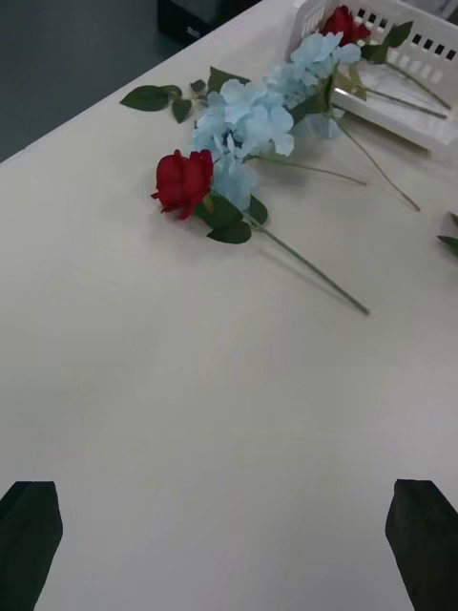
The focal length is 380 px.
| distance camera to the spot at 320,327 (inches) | 17.4 |
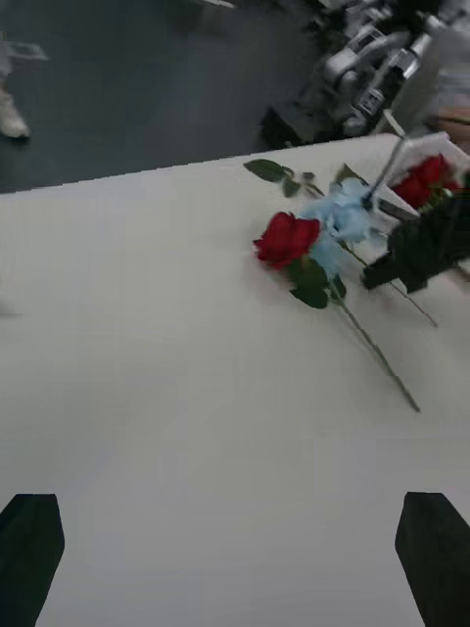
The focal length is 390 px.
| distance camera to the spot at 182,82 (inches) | 99.0 |
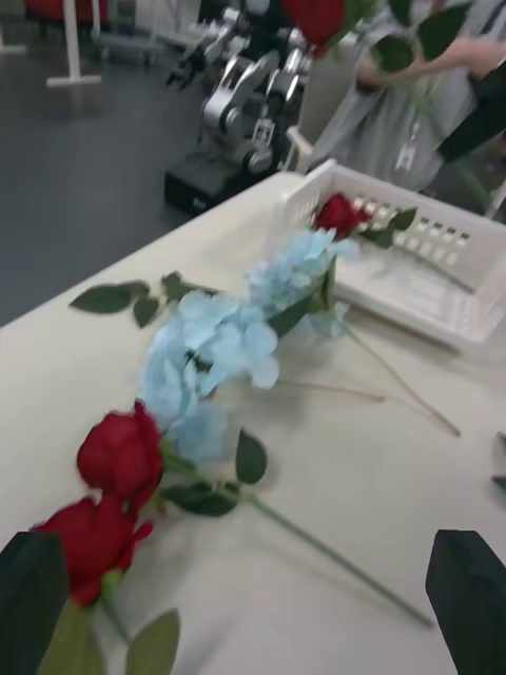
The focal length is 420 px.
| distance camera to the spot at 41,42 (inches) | 183.5 |
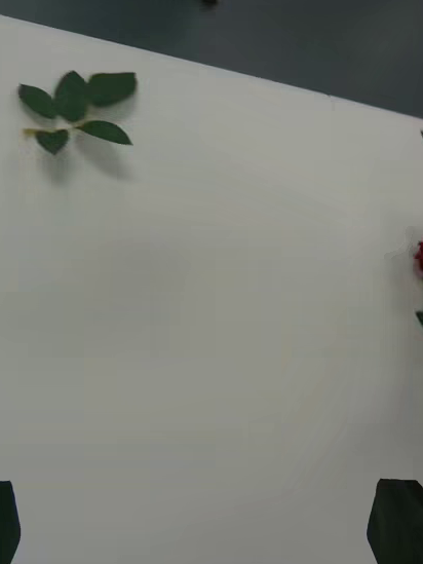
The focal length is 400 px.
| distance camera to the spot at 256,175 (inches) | 17.9 |
